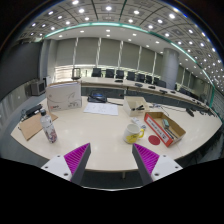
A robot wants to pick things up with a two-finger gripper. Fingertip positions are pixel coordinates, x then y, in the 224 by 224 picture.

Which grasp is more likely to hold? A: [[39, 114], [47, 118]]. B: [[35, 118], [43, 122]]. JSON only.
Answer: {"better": "A", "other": "misses"}

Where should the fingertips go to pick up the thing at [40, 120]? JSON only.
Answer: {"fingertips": [[37, 118], [50, 114]]}

